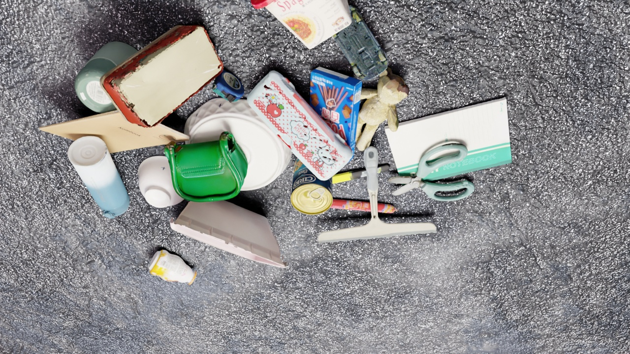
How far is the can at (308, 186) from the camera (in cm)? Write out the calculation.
Opposite edges: (300, 161), (300, 212)
Physical span across the line of sight ≈ 9.6 cm
Apparent span = 212 − 161 = 51 px
Focal length ≈ 450 px
Depth = focal length × physical span / apparent span = 450 × 9.6 / 51 = 84.7 cm
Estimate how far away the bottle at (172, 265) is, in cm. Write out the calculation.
Opposite edges: (151, 259), (194, 279)
Physical span across the line of sight ≈ 11.5 cm
Apparent span = √((194 − 151)² + (279 − 259)²) = 47 px
Depth = focal length × physical span / apparent span = 450 × 11.5 / 47 = 110.1 cm
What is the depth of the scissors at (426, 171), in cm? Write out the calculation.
Opposite edges: (389, 182), (472, 182)
Physical span across the line of sight ≈ 15.8 cm
Apparent span = 472 − 389 = 83 px
Depth = focal length × physical span / apparent span = 450 × 15.8 / 83 = 85.7 cm
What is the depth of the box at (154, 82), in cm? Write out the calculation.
Opposite edges: (117, 109), (212, 42)
Physical span across the line of sight ≈ 17.3 cm
Apparent span = √((212 − 117)² + (109 − 42)²) = 116 px
Depth = focal length × physical span / apparent span = 450 × 17.3 / 116 = 67.1 cm
